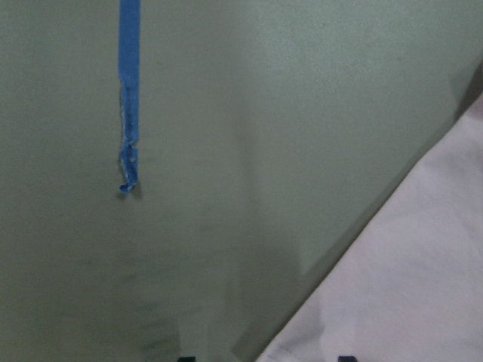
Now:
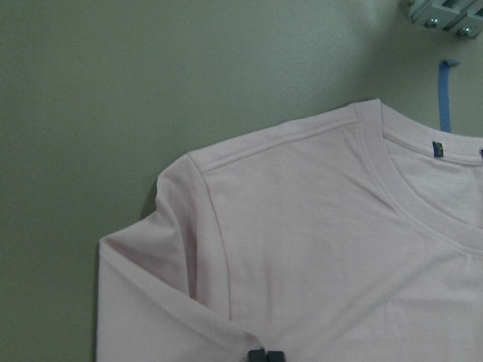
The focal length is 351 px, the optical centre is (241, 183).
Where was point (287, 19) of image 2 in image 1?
out of view
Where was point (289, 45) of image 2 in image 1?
out of view
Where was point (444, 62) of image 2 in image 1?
out of view
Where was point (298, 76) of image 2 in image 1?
out of view
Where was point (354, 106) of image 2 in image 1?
out of view
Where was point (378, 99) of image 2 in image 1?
out of view
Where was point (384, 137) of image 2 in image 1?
out of view
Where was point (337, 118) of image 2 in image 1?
out of view
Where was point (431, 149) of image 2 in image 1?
out of view
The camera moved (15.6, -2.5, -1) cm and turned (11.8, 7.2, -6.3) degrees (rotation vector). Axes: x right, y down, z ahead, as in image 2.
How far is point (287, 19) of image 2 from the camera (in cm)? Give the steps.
Same point in image 1: out of view, so can't triangulate
Depth by eye ≈ 28.0 cm
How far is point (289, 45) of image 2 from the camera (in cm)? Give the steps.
Same point in image 1: out of view, so can't triangulate
Depth by eye ≈ 27.4 cm
